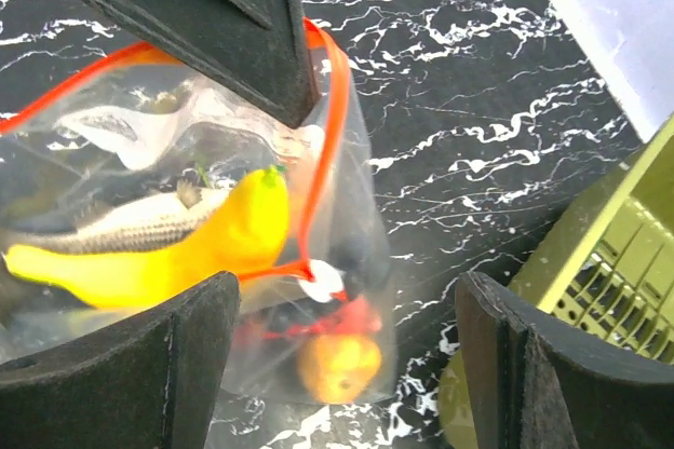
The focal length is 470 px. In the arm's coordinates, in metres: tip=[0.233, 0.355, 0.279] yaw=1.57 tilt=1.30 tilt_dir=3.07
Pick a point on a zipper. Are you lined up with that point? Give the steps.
Zipper: at (329, 124)
Where the gripper would land if it went straight down: (273, 372)
Offset right in the picture ≈ -0.007 m, after correcting for the viewing angle (in raw pixels, the point is right of the landing spot)
Offset up in the picture ≈ 0.056 m
Picture right, in the arm's axes = (cos(yaw), sin(yaw)) = (cos(1.57), sin(1.57)) = (0.001, 1.000)
Picture up, in the arm's axes = (-sin(yaw), cos(yaw)) = (-1.000, 0.001)
Move = offset right × picture right + offset up × picture up = -0.007 × (0.001, 1.000) + 0.056 × (-1.000, 0.001) = (-0.056, -0.007) m
Target = tip + move = (0.233, 0.355) + (-0.056, -0.007) = (0.177, 0.348) m
Length of the move = √((-0.056)² + (-0.007)²) = 0.056 m
Lined up (within 0.02 m)? 0.056 ≥ 0.02, so no
